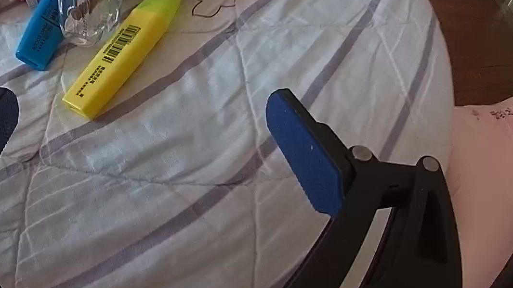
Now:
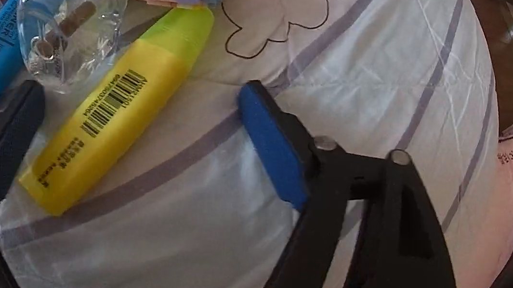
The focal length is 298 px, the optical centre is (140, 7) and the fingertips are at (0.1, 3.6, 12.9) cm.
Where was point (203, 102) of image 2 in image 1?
[178, 45]
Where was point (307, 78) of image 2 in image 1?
[250, 25]
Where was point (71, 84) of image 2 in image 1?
[92, 41]
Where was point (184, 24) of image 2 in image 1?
out of view
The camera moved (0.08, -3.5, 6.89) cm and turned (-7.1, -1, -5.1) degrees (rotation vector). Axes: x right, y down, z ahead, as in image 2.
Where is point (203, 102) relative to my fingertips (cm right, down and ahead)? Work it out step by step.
Match in image 1: (178, 45)
Lens distortion: small
With the camera's turn undone = (178, 45) rotated by (7.1, 1, 5.1) degrees = (181, 11)
Disparity in y = 11 − 102 = -91 px
Pixels from centre = 11 − 7 = 4 px
Depth = (focal length × move down − pixels from centre × move ahead) ÷ disparity = (298 × (-3.5) − 4 × 6.89) ÷ (-91) = (-1043 − 27.56) ÷ (-91) = -1070.56 ÷ (-91) = 11.8 cm
Right of the camera ≈ 2.6 cm
Down from the camera ≈ 4.0 cm
Offset = (right, down, depth) − fingertips = (2.6, 4.0, 11.8) − (0.1, 3.6, 12.9) = (2.5, 0.4, -1.1) cm
Between the fingers? maybe
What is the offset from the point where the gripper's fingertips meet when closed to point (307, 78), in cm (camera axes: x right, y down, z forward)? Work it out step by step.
Match in image 1: (250, 25)
Lens distortion: too large to triangulate
Depth by eye ≈ 11.2 cm
Right of the camera ≈ 7.3 cm
Down from the camera ≈ 3.1 cm
Offset = (right, down, depth) − fingertips = (7.3, 3.1, 11.2) − (0.1, 3.6, 12.9) = (7.2, -0.5, -1.7) cm
Between the fingers? no
